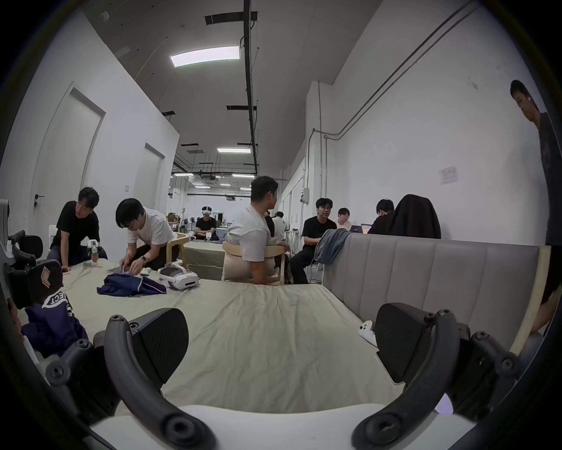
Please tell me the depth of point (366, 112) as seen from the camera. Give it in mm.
2436 millimetres
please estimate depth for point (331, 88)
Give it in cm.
385.3 centimetres
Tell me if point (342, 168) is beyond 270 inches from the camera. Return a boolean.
false
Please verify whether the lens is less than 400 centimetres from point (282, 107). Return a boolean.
false
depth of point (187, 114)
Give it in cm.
498.6 centimetres
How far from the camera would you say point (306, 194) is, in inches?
167.0 inches
